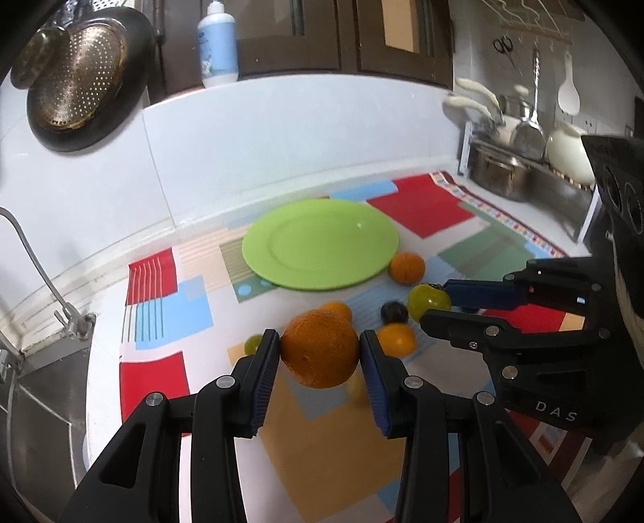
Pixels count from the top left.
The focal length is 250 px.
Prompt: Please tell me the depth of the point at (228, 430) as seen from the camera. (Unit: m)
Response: 0.058 m

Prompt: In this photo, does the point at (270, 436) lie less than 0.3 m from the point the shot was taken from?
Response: Yep

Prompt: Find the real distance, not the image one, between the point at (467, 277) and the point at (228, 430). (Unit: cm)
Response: 32.3 cm

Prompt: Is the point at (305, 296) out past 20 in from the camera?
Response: Nope

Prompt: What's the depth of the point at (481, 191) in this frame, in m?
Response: 0.514 m

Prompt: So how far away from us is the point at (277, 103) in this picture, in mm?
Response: 319 mm

